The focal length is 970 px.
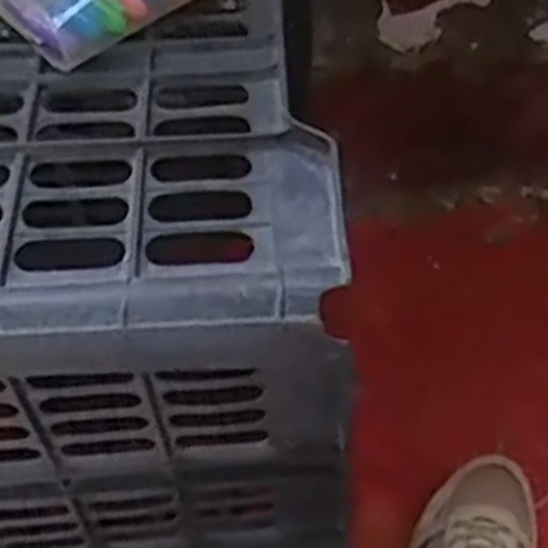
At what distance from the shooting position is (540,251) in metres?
0.99

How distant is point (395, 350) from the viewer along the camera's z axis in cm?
90.9

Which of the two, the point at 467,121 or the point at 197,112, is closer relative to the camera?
the point at 197,112

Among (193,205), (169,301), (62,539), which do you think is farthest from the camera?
(62,539)

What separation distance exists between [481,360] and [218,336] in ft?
1.88

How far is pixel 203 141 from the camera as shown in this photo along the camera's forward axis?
0.44 meters

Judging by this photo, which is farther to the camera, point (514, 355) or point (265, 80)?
point (514, 355)

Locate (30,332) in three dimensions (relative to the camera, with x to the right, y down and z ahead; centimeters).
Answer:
(-9.1, 2.2, 36.9)

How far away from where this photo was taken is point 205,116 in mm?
450

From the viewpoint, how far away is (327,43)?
862 millimetres

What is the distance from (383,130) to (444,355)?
233 millimetres

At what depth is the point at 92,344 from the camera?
37.2 centimetres

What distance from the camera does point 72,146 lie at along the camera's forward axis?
44.1 centimetres

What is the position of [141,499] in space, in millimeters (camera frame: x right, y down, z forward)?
(-68, 116, 511)

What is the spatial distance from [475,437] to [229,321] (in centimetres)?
53.5

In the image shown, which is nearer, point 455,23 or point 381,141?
point 455,23

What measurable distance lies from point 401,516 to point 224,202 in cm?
48.9

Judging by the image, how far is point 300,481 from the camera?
500 millimetres

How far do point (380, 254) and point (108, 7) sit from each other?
558 mm

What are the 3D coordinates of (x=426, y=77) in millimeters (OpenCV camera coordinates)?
(146, -188, 914)

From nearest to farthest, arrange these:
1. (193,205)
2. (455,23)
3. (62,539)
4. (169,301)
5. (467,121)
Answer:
(169,301)
(193,205)
(62,539)
(455,23)
(467,121)

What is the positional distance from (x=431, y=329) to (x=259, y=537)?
1.371ft

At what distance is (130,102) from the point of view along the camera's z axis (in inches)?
17.99
